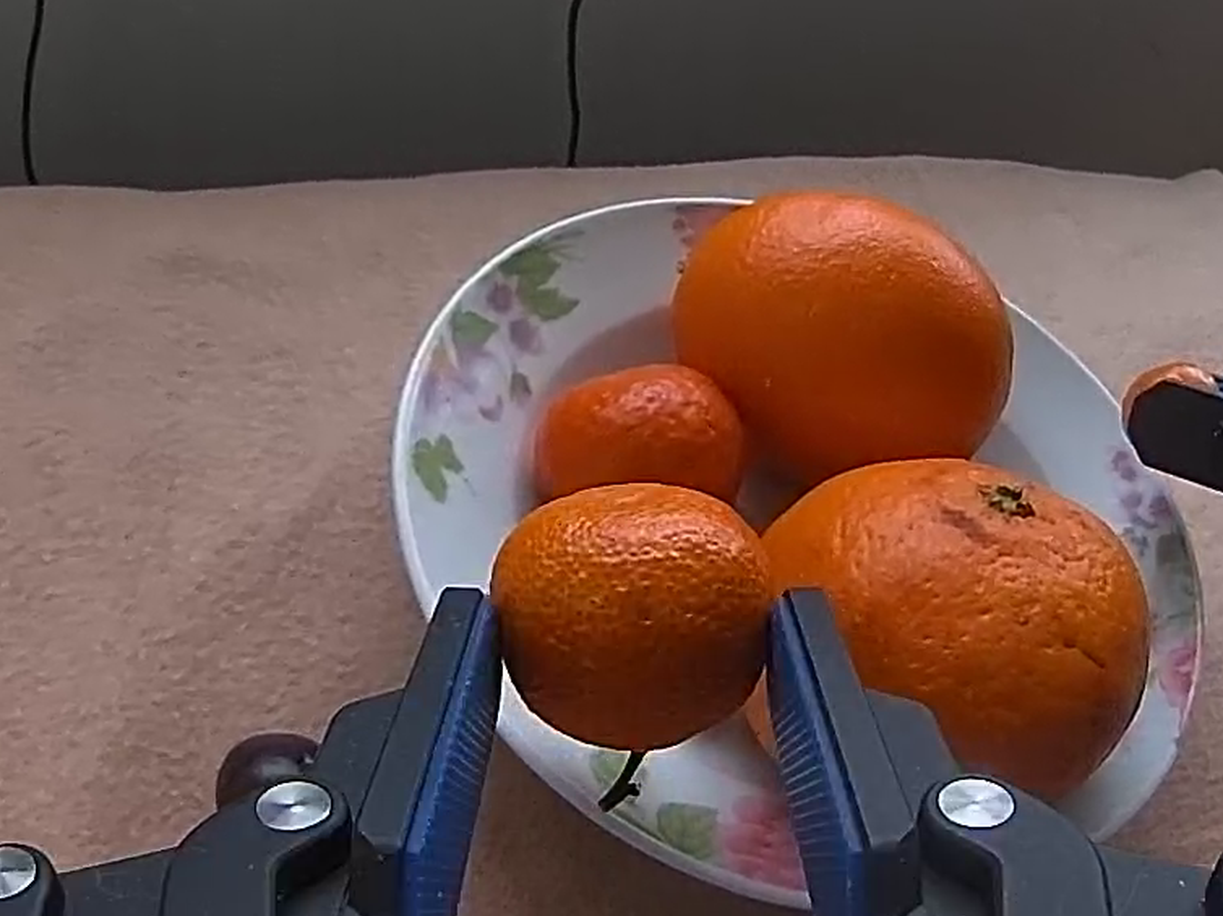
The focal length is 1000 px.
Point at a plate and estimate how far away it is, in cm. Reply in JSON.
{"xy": [568, 302], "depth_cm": 22.9}
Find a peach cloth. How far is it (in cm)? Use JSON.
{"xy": [72, 427], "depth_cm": 19.6}
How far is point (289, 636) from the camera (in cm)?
17.8
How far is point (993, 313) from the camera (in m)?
0.206
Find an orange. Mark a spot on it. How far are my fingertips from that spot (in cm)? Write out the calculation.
Where the fingertips would meet: pixel (633, 620), depth ≈ 13.1 cm
Orange: pixel (857, 339), depth ≈ 19.5 cm
Forward = object depth - fingertip depth = 19.5 - 13.1 = 6.4 cm
Right of the fingertips ≈ 4.4 cm
Down from the fingertips ≈ -3.9 cm
Straight-line distance = √(forward² + right² + down²) = √(6.4² + 4.4² + (-3.9)²) = 8.7 cm
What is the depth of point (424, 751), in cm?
8.7
